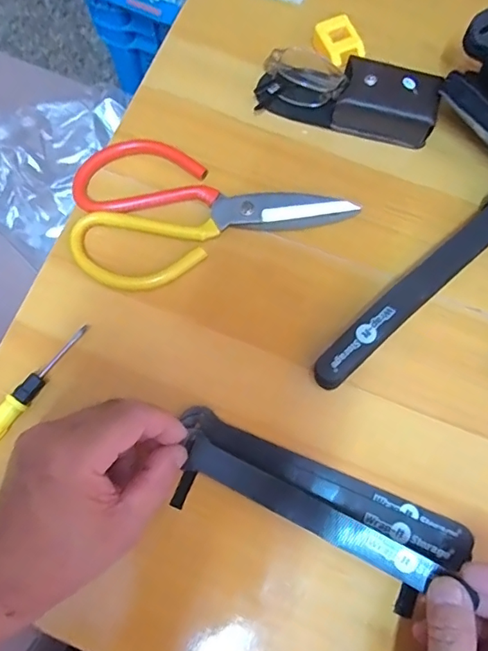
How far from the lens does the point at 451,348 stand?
1.171 feet

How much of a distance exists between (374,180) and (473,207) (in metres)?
0.078

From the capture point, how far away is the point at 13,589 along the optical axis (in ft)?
0.856

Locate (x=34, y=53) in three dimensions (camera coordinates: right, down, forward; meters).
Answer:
(-0.416, -0.539, 1.004)

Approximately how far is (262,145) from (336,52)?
0.090 metres

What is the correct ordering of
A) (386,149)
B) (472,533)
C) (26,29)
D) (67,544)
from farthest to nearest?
1. (26,29)
2. (386,149)
3. (472,533)
4. (67,544)

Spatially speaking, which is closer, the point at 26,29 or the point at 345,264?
the point at 345,264

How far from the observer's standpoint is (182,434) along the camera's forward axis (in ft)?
1.021

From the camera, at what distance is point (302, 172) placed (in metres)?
0.402

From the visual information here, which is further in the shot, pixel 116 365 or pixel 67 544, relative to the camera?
pixel 116 365

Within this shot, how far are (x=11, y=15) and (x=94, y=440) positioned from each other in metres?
1.084

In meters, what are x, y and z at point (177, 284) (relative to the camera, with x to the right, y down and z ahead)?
(-0.048, -0.030, 0.369)

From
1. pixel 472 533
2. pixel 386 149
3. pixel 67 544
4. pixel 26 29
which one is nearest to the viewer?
pixel 67 544

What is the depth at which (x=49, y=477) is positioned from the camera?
253 millimetres

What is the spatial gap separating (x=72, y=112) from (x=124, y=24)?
0.161 m

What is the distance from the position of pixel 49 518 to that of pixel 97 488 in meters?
0.027

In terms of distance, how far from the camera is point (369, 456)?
0.340m

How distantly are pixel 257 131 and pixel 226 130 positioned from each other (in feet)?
0.081

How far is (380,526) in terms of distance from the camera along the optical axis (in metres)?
0.325

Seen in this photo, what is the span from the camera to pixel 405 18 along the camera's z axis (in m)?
0.431

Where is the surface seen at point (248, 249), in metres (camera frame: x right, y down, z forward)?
(0.004, -0.056, 0.371)

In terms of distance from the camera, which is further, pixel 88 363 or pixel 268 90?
pixel 268 90

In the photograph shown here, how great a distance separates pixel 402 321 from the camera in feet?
1.154
